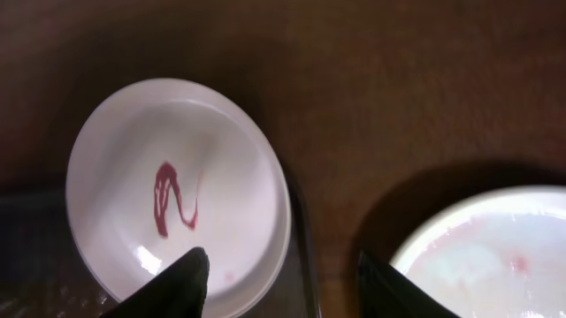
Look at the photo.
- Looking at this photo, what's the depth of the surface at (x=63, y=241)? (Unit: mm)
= 279
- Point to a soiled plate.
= (x=178, y=189)
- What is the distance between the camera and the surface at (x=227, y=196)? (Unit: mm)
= 218
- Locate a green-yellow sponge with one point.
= Not in frame
